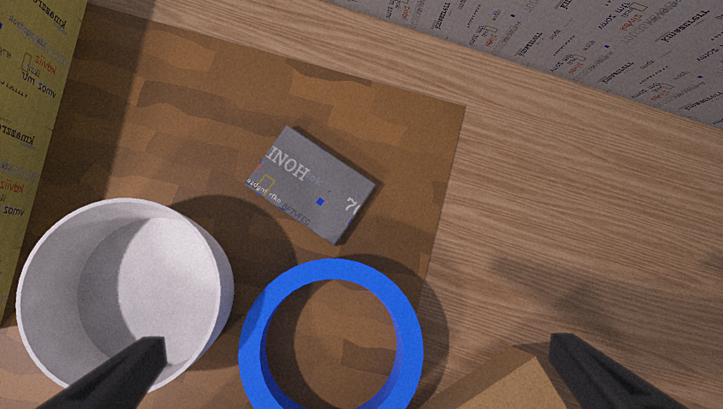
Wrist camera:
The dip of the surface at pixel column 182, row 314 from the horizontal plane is 0 degrees.
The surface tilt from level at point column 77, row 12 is 90 degrees.
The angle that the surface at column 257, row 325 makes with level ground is 0 degrees.
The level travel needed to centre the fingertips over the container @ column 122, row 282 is 10.6 cm.
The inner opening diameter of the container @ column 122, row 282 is 9.0 cm.
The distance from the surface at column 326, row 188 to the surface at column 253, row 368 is 10.6 cm.
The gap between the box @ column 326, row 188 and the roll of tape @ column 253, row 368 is 0.8 cm.
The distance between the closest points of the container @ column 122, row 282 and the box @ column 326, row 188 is 3.4 cm.
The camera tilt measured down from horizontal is 81 degrees.
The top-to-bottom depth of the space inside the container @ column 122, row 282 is 4.5 cm.
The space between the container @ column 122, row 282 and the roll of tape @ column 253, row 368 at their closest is 1.0 cm.
